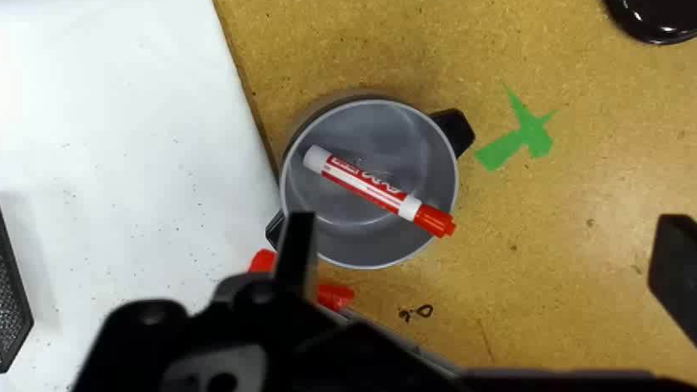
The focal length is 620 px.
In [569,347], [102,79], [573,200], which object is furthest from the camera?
[569,347]

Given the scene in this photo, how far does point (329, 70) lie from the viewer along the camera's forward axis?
1.482 feet

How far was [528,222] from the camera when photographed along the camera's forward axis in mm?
525

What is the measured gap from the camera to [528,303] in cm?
55.6

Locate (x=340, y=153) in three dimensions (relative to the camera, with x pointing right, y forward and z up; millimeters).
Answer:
(-6, 472, 33)

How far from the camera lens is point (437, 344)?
1.829 feet

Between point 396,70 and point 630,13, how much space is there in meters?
0.185

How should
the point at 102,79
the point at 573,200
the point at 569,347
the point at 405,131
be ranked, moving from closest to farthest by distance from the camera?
the point at 102,79 < the point at 405,131 < the point at 573,200 < the point at 569,347

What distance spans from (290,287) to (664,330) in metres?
0.576

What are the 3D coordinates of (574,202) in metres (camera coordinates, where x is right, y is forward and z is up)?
(0.194, 0.525, -0.006)

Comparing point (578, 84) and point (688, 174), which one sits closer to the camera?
point (578, 84)

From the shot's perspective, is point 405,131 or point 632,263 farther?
point 632,263

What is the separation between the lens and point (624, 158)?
515 millimetres

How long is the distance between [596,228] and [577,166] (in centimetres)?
6.5

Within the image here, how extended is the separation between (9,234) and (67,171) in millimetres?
66

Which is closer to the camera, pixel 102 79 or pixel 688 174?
pixel 102 79

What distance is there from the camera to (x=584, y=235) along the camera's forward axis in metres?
0.539

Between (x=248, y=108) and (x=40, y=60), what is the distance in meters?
0.140

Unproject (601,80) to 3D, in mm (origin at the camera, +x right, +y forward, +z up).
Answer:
(203, 485, 93)

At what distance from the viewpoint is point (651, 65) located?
1.598ft

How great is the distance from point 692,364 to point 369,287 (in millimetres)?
349

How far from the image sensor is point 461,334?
55.8 cm

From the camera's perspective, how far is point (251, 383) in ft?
0.389
